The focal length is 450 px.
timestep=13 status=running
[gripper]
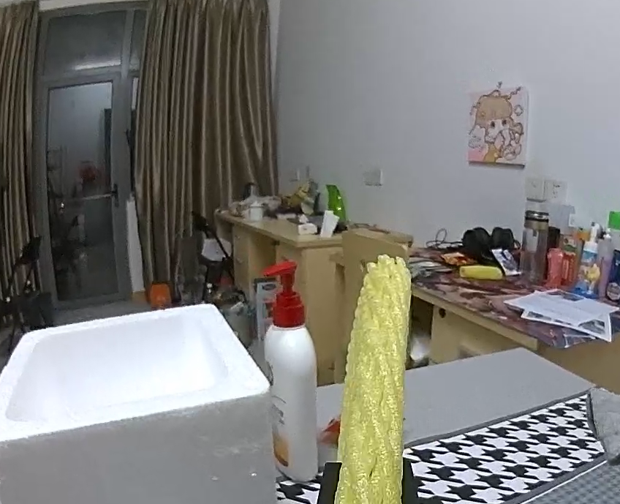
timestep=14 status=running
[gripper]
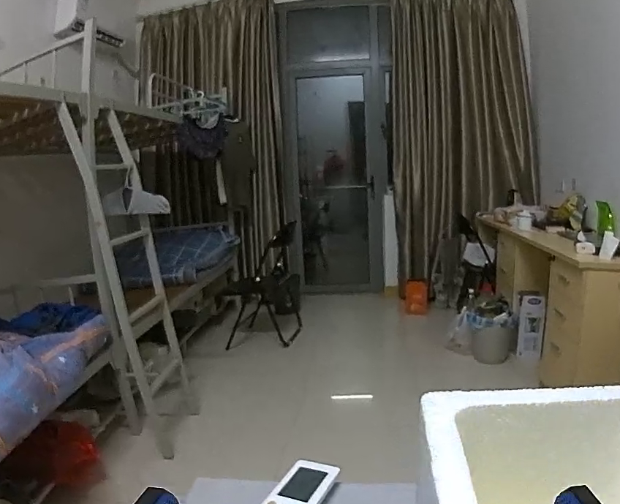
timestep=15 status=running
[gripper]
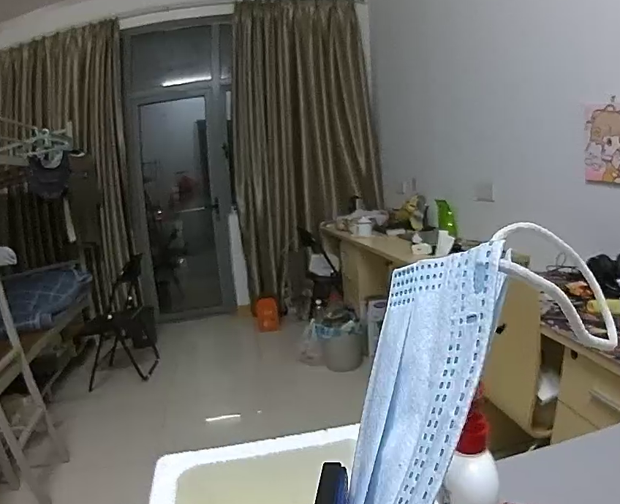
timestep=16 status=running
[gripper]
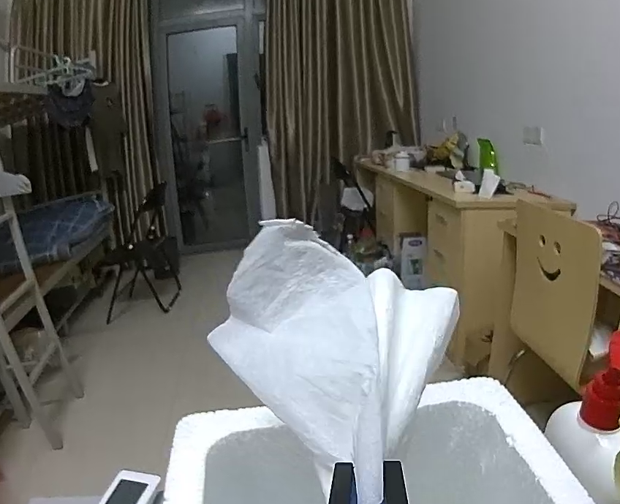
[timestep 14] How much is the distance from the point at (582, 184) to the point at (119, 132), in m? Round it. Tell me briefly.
Straight line: 2.7 m.
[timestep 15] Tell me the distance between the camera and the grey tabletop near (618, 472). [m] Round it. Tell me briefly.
Somewhere near 0.4 m.
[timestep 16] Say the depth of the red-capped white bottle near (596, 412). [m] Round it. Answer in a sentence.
It's 0.2 m away.
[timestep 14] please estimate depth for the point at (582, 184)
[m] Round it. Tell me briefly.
2.6 m, roughly.
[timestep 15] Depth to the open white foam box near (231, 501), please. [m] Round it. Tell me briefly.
0.3 m, roughly.
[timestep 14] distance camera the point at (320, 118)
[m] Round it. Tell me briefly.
About 3.8 m from the camera.
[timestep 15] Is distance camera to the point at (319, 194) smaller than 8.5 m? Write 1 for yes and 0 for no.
1
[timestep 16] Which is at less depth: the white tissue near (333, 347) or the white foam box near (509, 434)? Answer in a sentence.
The white tissue is closer.
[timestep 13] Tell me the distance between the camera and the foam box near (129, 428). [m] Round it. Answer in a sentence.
It's about 0.2 m away.
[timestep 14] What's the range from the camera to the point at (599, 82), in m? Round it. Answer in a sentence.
It's roughly 2.2 m from the lens.
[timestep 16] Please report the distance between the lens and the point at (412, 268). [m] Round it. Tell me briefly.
Approximately 2.5 m.
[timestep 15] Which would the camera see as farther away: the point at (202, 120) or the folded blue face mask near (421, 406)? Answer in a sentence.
The point at (202, 120) is more distant.
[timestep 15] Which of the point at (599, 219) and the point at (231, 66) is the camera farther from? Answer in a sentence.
The point at (231, 66) sits farther back.
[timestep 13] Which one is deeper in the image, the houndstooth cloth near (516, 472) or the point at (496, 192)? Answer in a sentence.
The point at (496, 192) is the farther one.
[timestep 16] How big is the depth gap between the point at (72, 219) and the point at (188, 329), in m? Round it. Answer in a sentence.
The gap is 0.5 m.
